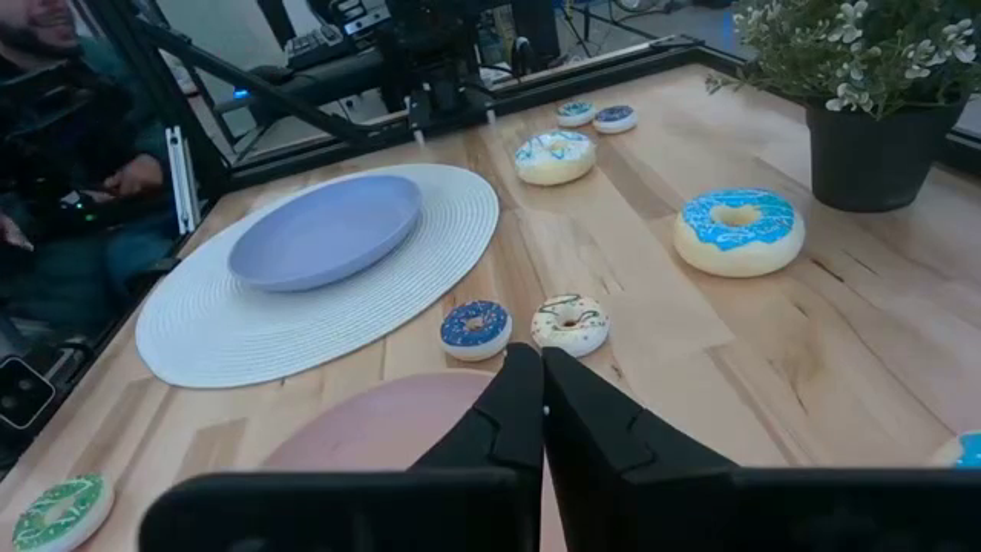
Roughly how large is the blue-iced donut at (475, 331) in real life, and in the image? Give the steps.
Actual span: about 4.6 cm
Edge pixels: (442, 331), (511, 331)
Apparent span = 511 - 442 = 69 px
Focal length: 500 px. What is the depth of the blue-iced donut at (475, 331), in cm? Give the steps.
Distance from the camera = focal length * actual span / apparent span = 500 * 4.6 / 69 = 33.3 cm
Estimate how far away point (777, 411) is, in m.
0.245
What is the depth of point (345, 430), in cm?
27.9
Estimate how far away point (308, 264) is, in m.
0.473
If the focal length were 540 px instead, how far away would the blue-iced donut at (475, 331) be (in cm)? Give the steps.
Distance from the camera = focal length * actual span / apparent span = 540 * 4.6 / 69 = 36.0 cm
